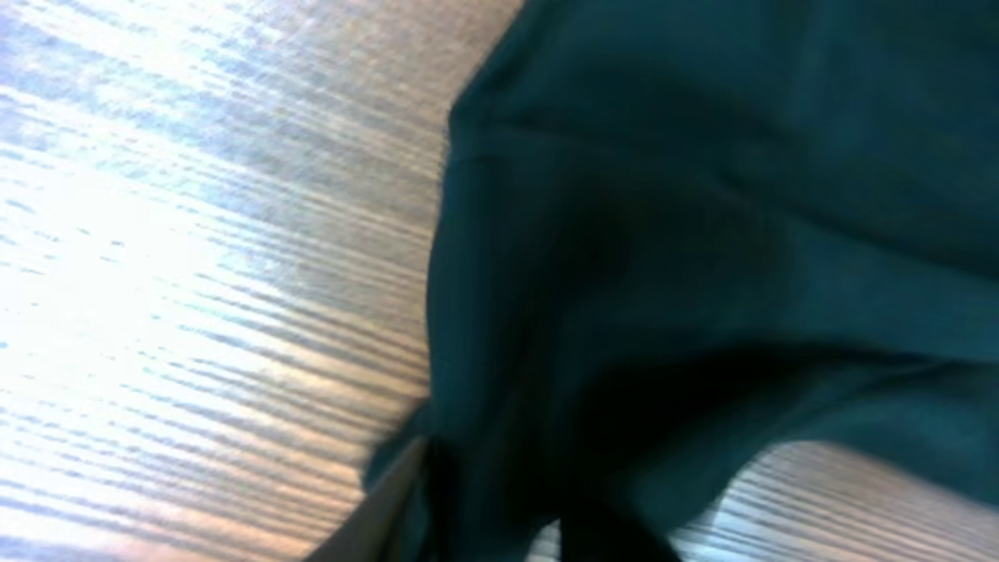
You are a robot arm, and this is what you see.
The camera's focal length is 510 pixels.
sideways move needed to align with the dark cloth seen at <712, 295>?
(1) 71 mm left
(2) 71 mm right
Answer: 2
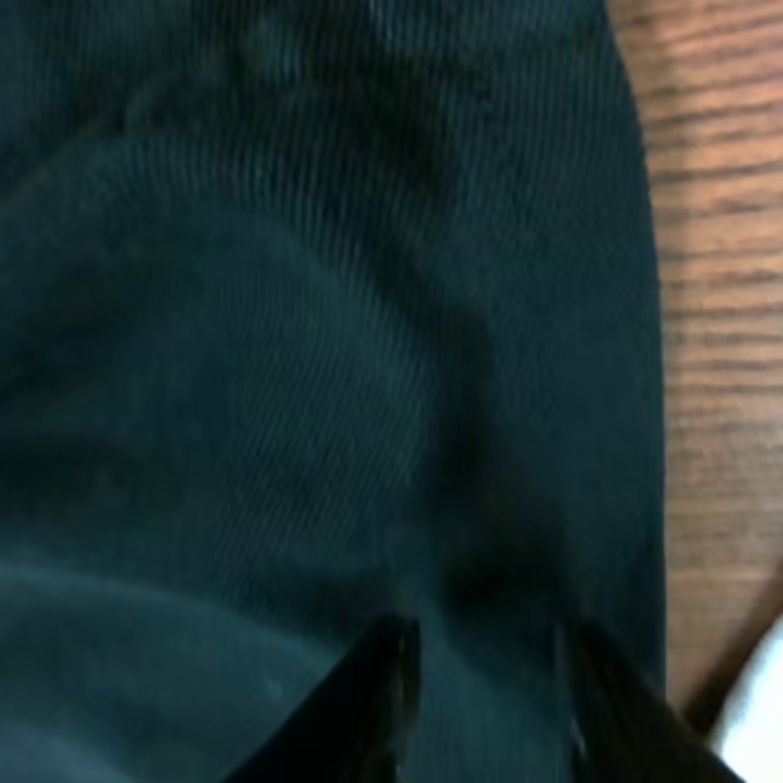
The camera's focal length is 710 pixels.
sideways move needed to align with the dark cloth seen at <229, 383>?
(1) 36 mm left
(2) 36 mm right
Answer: 1
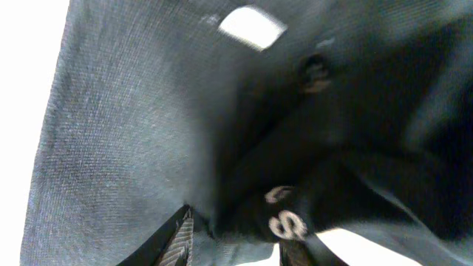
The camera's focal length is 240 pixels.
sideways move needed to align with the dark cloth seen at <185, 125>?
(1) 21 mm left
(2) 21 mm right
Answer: 1
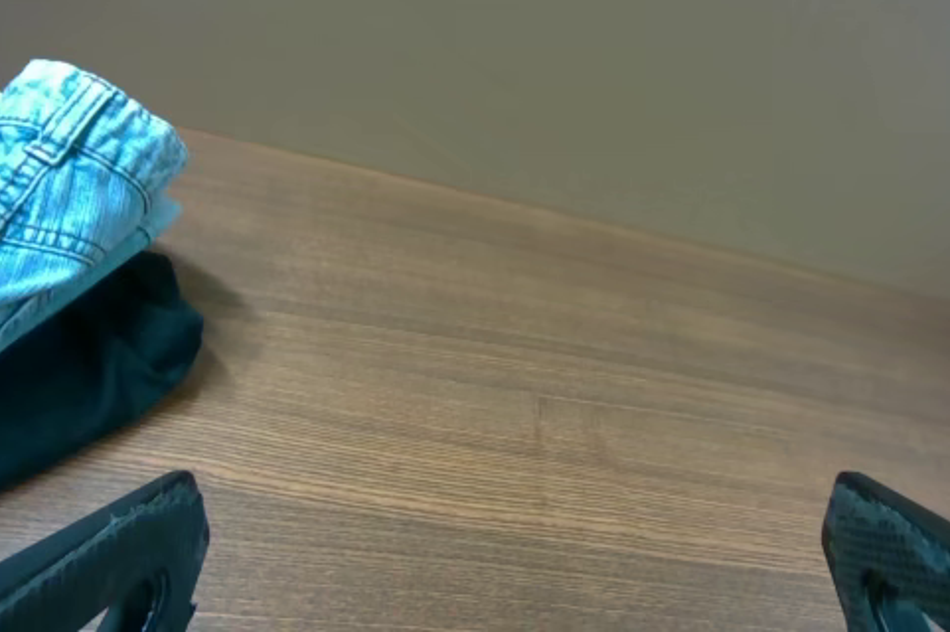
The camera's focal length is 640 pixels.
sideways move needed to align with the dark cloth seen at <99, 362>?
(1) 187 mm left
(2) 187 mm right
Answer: 1
